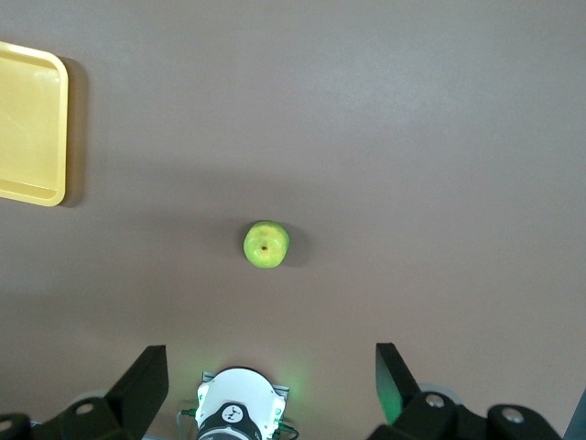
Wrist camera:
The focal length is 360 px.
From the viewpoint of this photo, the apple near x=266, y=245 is 59.9 centimeters away.
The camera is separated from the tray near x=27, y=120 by 62.8 centimeters.
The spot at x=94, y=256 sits 69.7 centimeters from the camera.
